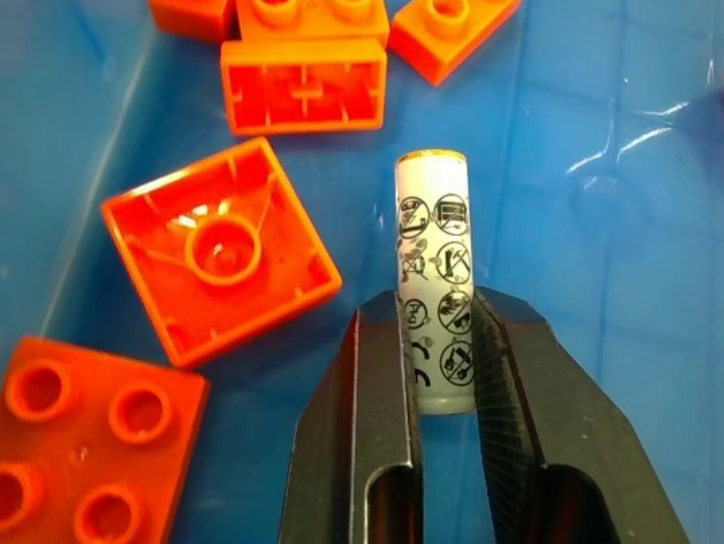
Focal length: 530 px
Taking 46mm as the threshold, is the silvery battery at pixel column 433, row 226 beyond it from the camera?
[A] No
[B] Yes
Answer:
B
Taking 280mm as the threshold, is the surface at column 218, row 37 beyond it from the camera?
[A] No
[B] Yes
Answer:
A
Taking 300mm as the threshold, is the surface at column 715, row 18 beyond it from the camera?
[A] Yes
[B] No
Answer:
B
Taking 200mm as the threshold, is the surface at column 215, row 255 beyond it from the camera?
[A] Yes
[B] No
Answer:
B
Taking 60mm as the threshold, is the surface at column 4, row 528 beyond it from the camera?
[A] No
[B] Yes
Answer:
B
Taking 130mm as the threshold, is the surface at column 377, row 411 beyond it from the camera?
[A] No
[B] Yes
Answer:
A
